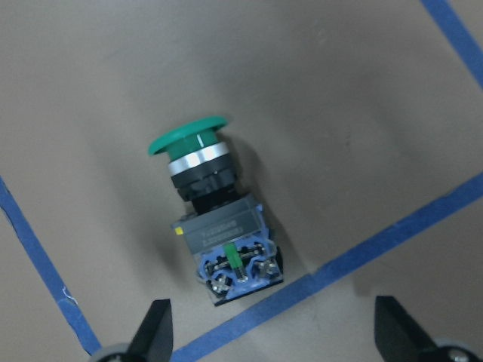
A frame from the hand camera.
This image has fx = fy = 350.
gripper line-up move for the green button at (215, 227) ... left by 2.5 centimeters and up by 3.6 centimeters
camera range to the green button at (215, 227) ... 16.1 centimeters
